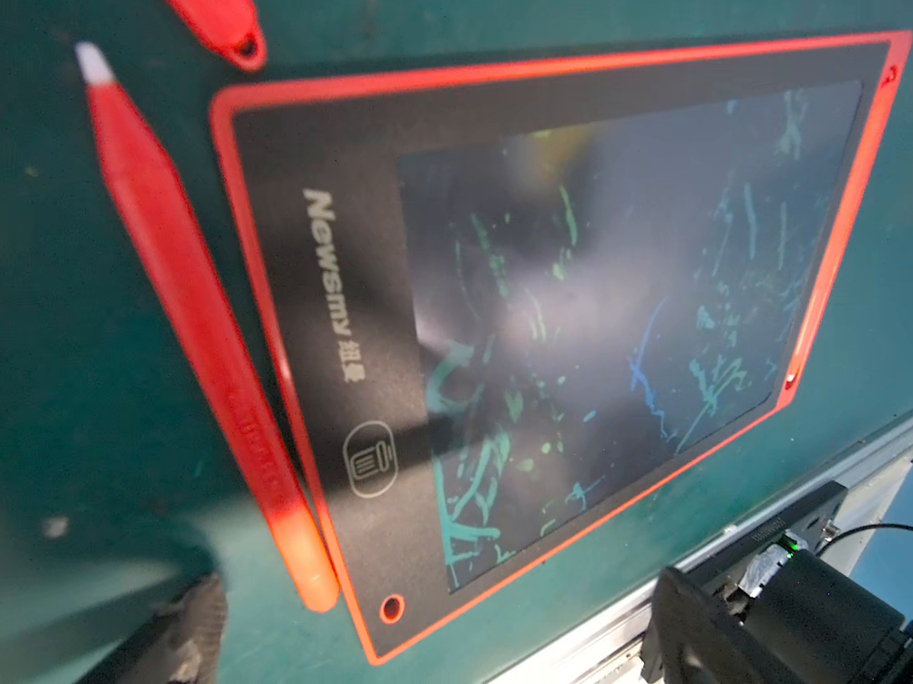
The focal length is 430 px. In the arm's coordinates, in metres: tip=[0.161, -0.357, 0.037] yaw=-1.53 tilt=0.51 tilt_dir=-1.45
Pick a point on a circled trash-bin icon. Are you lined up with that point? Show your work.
Circled trash-bin icon: pixel (371, 459)
Spot straight below the gripper: (400, 513)
Gap right in the picture ≈ -0.006 m
Gap up in the picture ≈ 0.018 m
Picture right, in the arm's axes = (cos(yaw), sin(yaw)) = (cos(-1.53), sin(-1.53)) = (0.041, -0.999)
Picture up, in the arm's axes = (-sin(yaw), cos(yaw)) = (0.999, 0.041)
Move = gap right × picture right + gap up × picture up = -0.006 × (0.041, -0.999) + 0.018 × (0.999, 0.041) = (0.018, 0.007) m
Target = tip + move = (0.161, -0.357) + (0.018, 0.007) = (0.179, -0.350) m
Length of the move = √(0.018² + 0.007²) = 0.019 m
Lined up (within 0.02 m)? 0.019 < 0.02, so yes
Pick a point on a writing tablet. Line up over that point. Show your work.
Writing tablet: pixel (563, 331)
Spot straight below the gripper: (400, 513)
Gap right in the picture ≈ 0.052 m
Gap up in the picture ≈ 0.037 m
Picture right, in the arm's axes = (cos(yaw), sin(yaw)) = (cos(-1.53), sin(-1.53)) = (0.041, -0.999)
Picture up, in the arm's axes = (-sin(yaw), cos(yaw)) = (0.999, 0.041)
Move = gap right × picture right + gap up × picture up = 0.052 × (0.041, -0.999) + 0.037 × (0.999, 0.041) = (0.039, -0.050) m
Target = tip + move = (0.161, -0.357) + (0.039, -0.050) = (0.200, -0.407) m
Length of the move = √(0.039² + (-0.050)²) = 0.063 m
Already lined up (within 0.02 m)? 0.063 ≥ 0.02, so no
